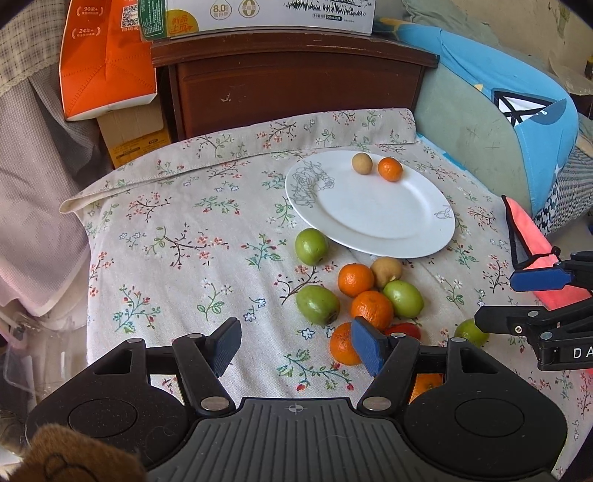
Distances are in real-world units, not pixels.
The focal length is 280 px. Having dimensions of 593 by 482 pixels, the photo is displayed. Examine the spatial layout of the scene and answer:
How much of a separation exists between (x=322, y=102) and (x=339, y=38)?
0.374 feet

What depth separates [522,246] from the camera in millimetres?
269

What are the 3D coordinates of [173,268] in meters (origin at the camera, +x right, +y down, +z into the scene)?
(-0.113, 0.011, 0.236)

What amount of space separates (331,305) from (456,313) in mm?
123

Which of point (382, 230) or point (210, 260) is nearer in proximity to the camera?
point (210, 260)

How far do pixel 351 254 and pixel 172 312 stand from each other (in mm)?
169

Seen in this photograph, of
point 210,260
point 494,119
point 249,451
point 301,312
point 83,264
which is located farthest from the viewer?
point 83,264

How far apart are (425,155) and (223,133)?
1.114 ft

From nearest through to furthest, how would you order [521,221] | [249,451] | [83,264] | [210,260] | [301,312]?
[249,451], [301,312], [210,260], [521,221], [83,264]

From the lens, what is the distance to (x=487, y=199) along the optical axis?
1.168 feet

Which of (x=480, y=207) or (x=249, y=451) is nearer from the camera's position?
(x=249, y=451)

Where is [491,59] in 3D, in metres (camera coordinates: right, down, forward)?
(0.320, -0.325, 0.280)

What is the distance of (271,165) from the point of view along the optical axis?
355 millimetres

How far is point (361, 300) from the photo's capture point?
198 mm

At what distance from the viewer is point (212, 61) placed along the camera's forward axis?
0.281 meters

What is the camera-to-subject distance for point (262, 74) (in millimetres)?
323

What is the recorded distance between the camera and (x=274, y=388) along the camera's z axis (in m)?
0.176

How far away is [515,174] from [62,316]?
930 mm

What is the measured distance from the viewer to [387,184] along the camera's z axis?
0.338 m

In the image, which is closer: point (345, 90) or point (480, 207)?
point (480, 207)

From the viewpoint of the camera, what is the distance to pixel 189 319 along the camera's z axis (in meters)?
0.205

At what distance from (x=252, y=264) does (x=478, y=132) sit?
438mm

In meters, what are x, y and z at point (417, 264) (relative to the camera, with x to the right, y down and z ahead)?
(0.117, 0.008, 0.252)
